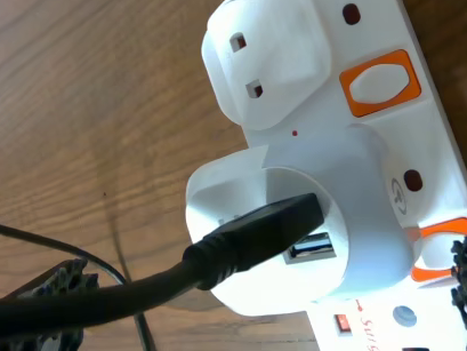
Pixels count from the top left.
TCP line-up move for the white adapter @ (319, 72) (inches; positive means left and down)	(-0.8, -1.7)
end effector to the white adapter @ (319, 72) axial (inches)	1.8
